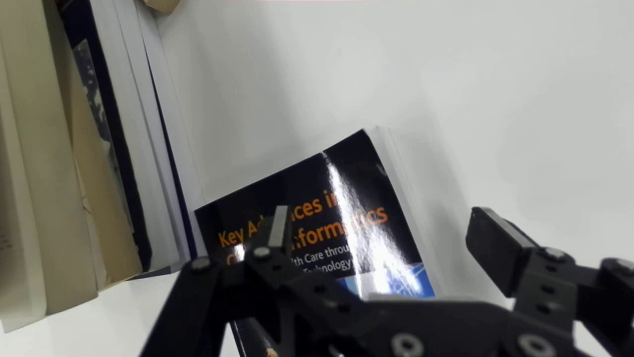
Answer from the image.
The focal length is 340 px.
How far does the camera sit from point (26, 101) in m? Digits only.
0.194
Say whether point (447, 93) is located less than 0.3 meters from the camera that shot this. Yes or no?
Yes
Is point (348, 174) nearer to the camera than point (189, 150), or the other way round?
point (348, 174)
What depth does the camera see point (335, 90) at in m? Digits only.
0.212
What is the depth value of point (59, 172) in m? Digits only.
0.202
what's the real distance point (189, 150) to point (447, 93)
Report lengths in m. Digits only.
0.192
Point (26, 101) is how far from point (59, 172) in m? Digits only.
0.043
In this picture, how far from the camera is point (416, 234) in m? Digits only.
0.187
